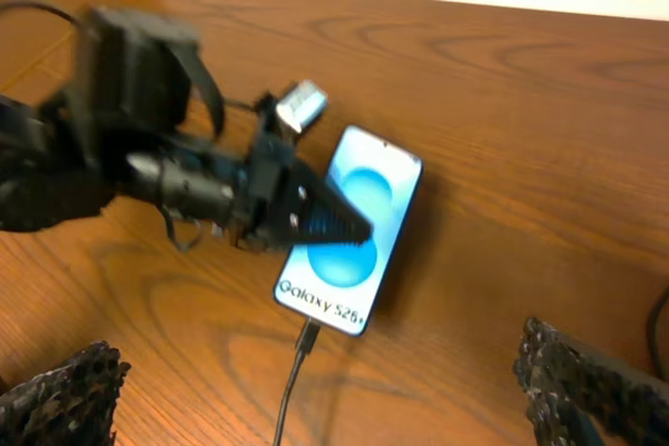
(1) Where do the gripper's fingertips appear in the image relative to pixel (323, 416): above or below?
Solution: The gripper's fingertips appear above pixel (323, 416) in the image.
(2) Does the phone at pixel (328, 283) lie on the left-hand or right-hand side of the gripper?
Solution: It's right for the phone at pixel (328, 283).
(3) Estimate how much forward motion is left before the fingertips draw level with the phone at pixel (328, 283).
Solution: About 18.1 centimeters.
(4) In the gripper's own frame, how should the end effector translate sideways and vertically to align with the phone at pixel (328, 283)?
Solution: The gripper should go 1.7 centimeters right and 9.4 centimeters down.
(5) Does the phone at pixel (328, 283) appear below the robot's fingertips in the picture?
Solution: No.
